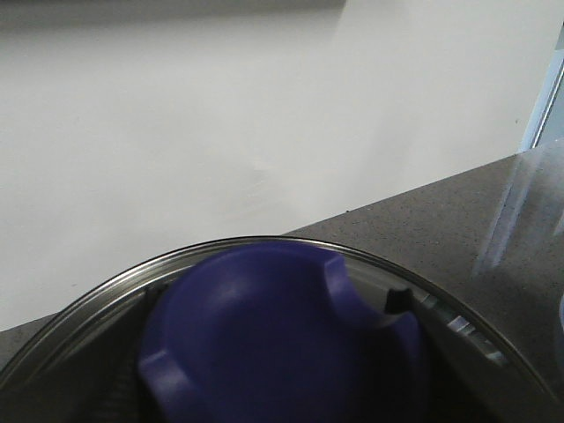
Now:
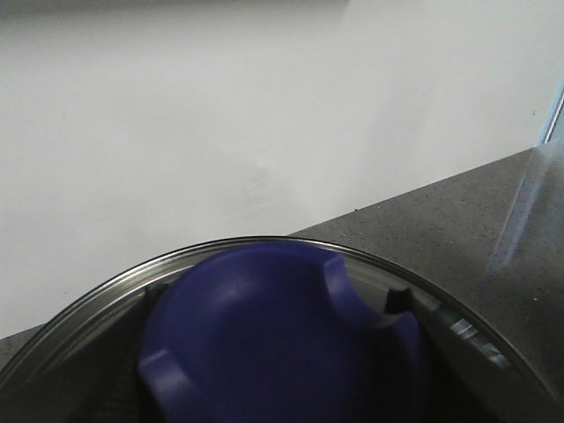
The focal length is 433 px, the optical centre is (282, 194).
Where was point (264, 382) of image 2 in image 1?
moved
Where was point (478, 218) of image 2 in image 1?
[463, 221]
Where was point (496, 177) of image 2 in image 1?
[481, 182]
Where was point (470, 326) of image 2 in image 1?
on the gripper
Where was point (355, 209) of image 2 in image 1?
[347, 210]
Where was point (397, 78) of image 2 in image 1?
[387, 87]
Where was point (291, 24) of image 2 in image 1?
[287, 36]
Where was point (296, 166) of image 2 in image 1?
[291, 168]
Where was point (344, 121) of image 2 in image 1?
[336, 126]
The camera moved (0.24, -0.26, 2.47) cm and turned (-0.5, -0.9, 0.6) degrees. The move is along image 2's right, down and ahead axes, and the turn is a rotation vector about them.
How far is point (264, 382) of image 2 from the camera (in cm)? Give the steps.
Match in image 1: it moved, so can't triangulate
Depth ≈ 9.7 cm
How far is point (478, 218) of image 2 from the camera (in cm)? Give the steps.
Match in image 1: (463, 221)
Lens distortion: small
Corrected for the turn = (463, 221) rotated by (0.5, 0.9, -0.6) degrees = (471, 215)
Shift in x = 471 - 478 = -7 px, too small to triangulate
Depth ≈ 54.8 cm
